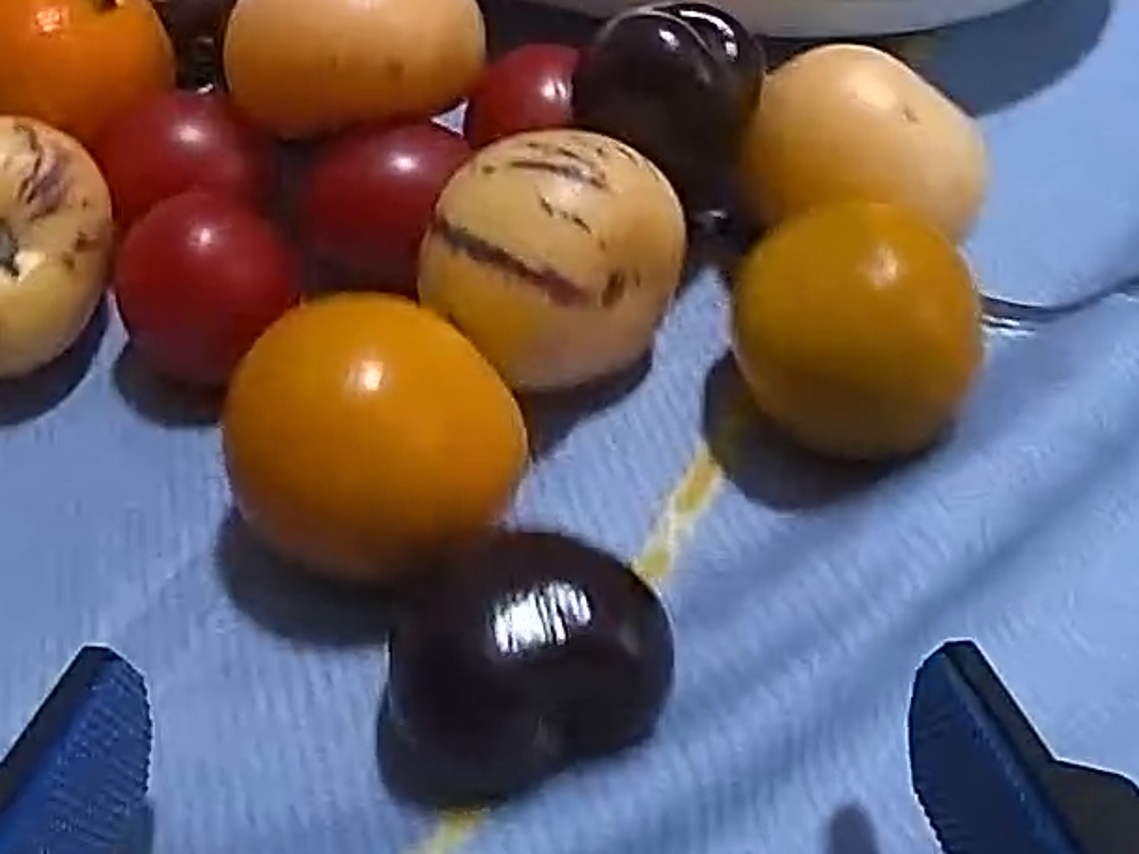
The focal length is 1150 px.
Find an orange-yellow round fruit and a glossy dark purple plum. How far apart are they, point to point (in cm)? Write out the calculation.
Orange-yellow round fruit: pixel (374, 434), depth ≈ 13.6 cm
Glossy dark purple plum: pixel (529, 664), depth ≈ 12.1 cm
Offset in the image plane ≈ 3.0 cm
Depth offset = 13.6 − 12.1 = 1.5 cm
Distance = √(offset in the image plane² + depth offset²) = √(3.0² + 1.5²) = 3.4 cm
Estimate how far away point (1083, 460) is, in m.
0.164
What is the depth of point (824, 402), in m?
0.157
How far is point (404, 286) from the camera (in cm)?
18.7
